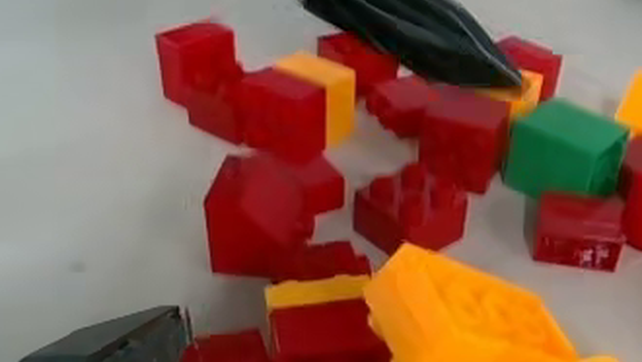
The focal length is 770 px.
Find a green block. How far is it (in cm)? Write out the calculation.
Pixel: (565, 146)
Opposite edges: (511, 141), (619, 163)
Span in the image = √((619 − 511)² + (163 − 141)²) = 110 px
Physical span ≈ 4.4 cm
Depth = focal length × physical span ÷ span in the image = 770 × 4.4 ÷ 110 = 30.8 cm
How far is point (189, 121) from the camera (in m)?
0.341
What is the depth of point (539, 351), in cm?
20.8
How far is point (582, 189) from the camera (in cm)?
30.0
